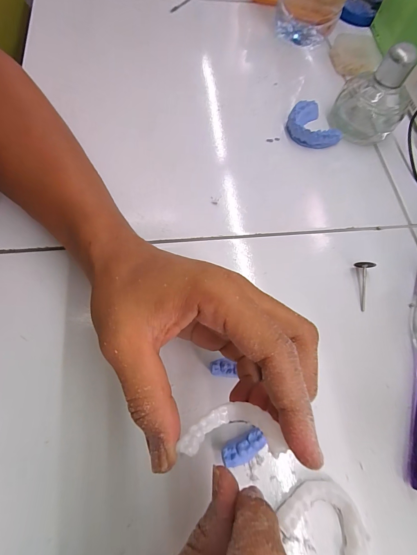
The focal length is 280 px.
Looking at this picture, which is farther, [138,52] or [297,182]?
[297,182]

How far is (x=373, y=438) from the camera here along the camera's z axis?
214mm

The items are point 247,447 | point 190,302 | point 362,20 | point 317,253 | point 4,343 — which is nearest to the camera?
point 190,302

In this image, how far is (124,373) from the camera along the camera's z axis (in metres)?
0.143

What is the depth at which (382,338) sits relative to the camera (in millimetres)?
246

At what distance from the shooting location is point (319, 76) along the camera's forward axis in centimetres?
42.8

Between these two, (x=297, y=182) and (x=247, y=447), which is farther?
(x=297, y=182)

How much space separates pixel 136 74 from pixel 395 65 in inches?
16.65

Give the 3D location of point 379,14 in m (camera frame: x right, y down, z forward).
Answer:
(0.248, -0.383, 0.409)

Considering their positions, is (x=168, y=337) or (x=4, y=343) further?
(x=4, y=343)

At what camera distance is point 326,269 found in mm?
266

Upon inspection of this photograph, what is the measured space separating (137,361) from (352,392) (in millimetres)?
182

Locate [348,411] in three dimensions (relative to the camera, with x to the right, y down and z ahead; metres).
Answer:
(0.110, 0.106, 0.222)

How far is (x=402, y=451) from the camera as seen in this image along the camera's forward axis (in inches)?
8.24

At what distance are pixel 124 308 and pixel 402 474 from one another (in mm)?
229

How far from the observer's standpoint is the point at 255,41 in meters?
0.459

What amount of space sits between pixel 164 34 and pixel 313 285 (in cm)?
45.6

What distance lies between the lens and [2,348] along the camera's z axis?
0.224 m

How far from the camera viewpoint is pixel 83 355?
0.778 ft

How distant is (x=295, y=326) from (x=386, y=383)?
0.451 ft

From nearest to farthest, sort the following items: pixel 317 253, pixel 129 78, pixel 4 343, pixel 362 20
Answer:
1. pixel 4 343
2. pixel 317 253
3. pixel 362 20
4. pixel 129 78

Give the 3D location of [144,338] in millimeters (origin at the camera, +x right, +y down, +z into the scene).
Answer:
(-34, 32, 148)

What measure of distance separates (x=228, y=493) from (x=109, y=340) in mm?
95
